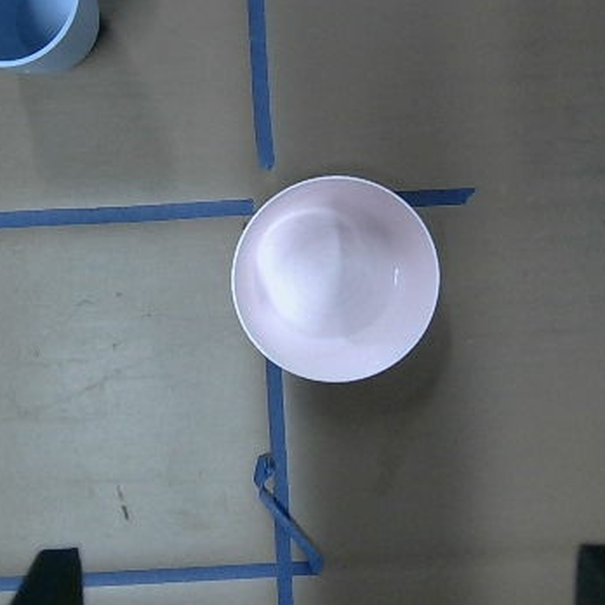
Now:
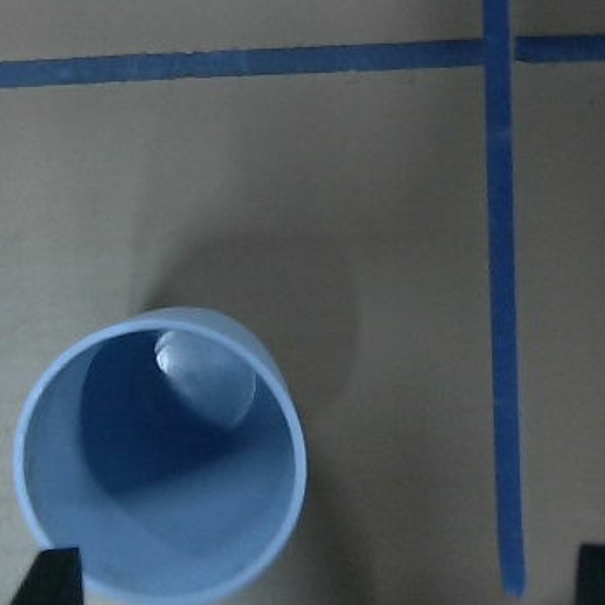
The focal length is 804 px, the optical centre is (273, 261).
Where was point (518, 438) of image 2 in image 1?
[266, 62]
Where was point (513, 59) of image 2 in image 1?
out of view
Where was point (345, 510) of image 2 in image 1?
[154, 112]
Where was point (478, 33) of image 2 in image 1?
out of view
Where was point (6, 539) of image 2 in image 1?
out of view
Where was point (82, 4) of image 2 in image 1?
out of view
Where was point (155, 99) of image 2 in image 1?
out of view
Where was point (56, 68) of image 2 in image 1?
out of view
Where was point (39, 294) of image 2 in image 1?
out of view
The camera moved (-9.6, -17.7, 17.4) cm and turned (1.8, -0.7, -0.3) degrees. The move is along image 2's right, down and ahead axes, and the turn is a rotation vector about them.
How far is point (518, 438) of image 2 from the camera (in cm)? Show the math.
Match in image 1: (266, 62)
Lens distortion: small
Without the rotation = (266, 62) rotated by (-1.8, 0.7, 0.3) degrees = (277, 89)
Parallax in y = 89 - 438 = -349 px
Pixels from centre = 89 - 261 = -172 px
Depth = (focal length * move down - pixels from centre * move ahead) / parallax = (804 * (-17.7) - (-172) * 17.4) / (-349) = (-14230.8 - (-2992.8)) / (-349) = -11238 / (-349) = 32.2 cm
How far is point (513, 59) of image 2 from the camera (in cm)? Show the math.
Match in image 1: out of view, so can't triangulate
Depth by eye ~ 30.8 cm
